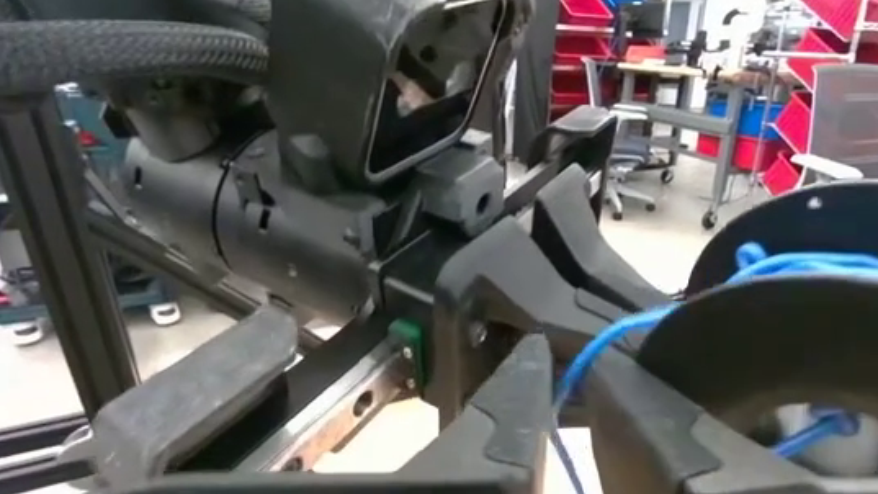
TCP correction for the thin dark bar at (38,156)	Left by 33.8 cm and up by 0.4 cm
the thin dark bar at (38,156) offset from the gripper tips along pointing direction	26.5 cm
